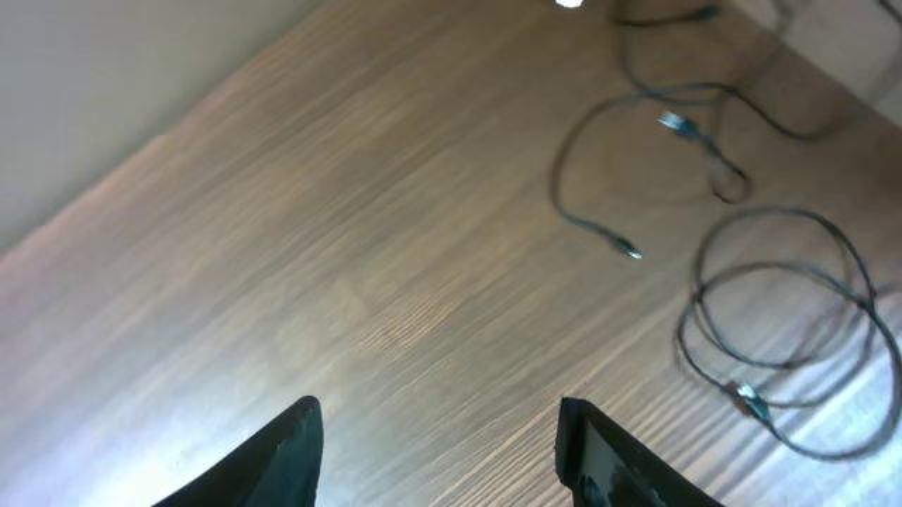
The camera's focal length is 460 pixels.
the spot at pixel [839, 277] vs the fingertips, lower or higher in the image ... higher
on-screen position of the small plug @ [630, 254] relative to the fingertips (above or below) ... above
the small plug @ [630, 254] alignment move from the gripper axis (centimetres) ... 17.1 right, 10.8 down
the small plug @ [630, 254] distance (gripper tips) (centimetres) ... 37.7
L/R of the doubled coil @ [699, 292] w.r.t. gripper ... right
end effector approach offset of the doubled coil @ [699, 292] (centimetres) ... 29.0
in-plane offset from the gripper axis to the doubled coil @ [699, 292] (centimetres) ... 22.8 right, 13.3 down
